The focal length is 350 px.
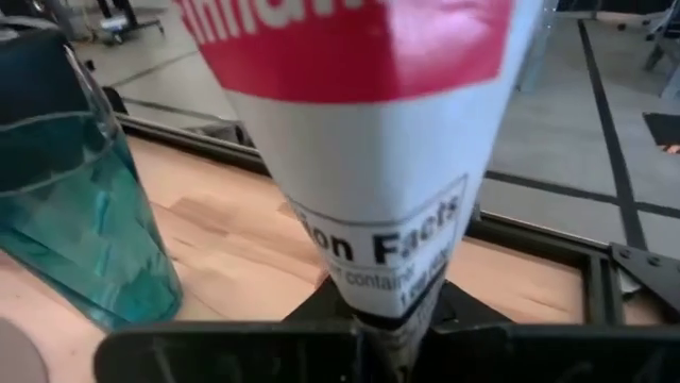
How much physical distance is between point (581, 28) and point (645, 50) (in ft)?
1.910

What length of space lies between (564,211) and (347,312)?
1.699 metres

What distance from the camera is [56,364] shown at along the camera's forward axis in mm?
229

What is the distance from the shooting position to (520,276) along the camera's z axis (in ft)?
0.901

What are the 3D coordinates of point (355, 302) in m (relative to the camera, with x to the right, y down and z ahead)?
(0.002, 0.020, 0.062)

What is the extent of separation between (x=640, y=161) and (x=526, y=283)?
199.9 centimetres

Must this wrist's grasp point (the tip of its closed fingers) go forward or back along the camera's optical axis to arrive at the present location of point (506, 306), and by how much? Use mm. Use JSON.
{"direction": "forward", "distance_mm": 147}

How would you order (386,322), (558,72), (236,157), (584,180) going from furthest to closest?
(558,72) > (584,180) > (236,157) > (386,322)

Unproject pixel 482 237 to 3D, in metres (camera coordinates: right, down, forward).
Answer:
(0.124, 0.039, 0.311)

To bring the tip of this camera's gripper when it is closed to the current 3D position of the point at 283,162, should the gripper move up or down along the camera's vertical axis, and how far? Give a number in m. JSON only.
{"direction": "up", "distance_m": 0.023}

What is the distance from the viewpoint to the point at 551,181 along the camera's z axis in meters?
1.612

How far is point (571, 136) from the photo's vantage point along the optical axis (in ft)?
6.174

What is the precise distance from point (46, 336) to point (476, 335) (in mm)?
315

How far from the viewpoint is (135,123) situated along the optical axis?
0.439m

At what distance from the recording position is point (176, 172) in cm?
37.0

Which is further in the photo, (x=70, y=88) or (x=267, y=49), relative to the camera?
(x=70, y=88)

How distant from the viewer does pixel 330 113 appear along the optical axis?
0.041 meters

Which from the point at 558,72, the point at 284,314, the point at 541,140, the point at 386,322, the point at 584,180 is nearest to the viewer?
the point at 386,322

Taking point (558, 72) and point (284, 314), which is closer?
point (284, 314)

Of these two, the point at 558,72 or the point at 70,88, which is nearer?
the point at 70,88

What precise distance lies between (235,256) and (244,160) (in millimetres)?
128

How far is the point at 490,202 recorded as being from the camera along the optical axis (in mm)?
1513

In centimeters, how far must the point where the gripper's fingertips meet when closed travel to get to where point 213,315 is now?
19.4

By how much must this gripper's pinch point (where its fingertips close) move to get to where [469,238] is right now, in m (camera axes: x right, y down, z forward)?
(0.099, 0.021, 0.194)

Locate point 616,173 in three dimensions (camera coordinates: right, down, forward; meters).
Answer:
(1.314, -0.099, 1.650)

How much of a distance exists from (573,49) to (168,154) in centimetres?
331.9

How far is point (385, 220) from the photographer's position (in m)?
0.049
